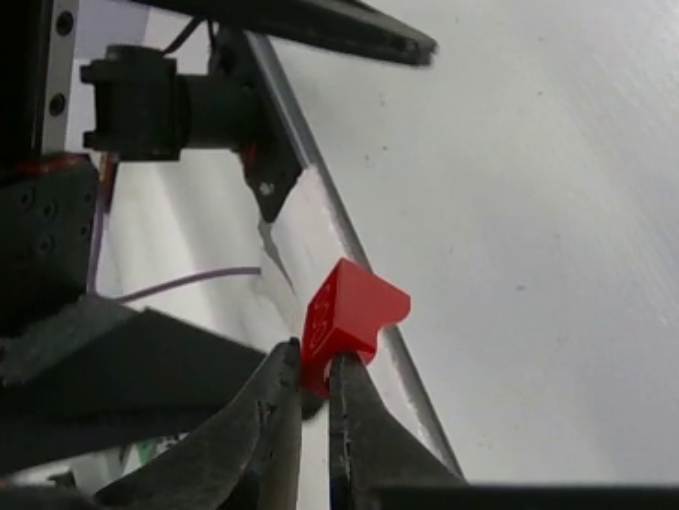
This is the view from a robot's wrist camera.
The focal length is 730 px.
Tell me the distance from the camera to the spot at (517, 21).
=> 35.4 centimetres
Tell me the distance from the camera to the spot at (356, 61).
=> 48.6 centimetres
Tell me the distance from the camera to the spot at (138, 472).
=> 8.3 centimetres
